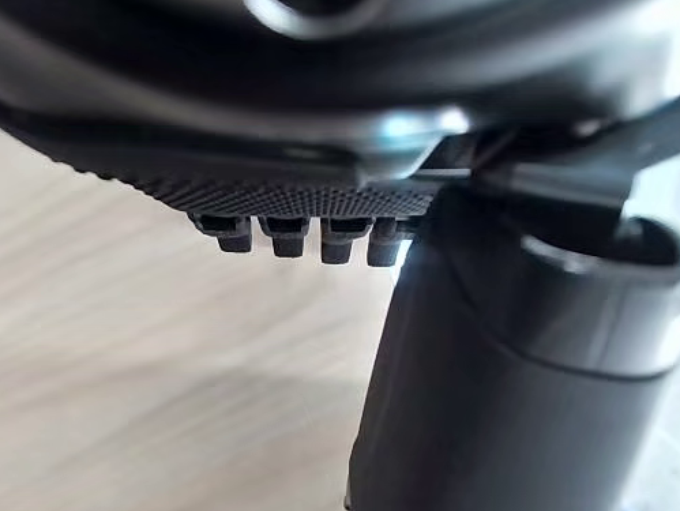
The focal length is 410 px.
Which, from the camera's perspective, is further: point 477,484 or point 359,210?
point 359,210

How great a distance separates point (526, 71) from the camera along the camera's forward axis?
4.3 centimetres

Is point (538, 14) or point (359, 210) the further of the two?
point (359, 210)

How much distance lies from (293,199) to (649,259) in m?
0.050

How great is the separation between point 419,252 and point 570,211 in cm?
1.8

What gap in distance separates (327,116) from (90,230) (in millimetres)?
179

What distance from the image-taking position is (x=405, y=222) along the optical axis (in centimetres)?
12.4

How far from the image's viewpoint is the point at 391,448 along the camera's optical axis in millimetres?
59

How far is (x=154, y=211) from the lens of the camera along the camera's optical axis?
0.616 ft

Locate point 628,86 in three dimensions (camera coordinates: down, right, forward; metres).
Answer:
(-0.017, 0.029, 0.044)

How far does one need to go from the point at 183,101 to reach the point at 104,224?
167 mm

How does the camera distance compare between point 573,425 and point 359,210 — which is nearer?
point 573,425

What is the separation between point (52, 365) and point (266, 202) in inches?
7.54

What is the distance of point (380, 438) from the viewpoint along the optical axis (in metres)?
0.062

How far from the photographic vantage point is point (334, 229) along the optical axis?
15.3 centimetres

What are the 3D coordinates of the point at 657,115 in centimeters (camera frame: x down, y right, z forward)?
(-1.4, 3.3, 4.5)

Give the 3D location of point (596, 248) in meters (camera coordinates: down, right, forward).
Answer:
(-0.001, 0.026, 0.043)

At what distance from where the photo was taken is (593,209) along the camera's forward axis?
49 millimetres

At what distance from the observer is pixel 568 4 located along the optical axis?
1.53 inches

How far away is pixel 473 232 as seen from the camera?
0.050m
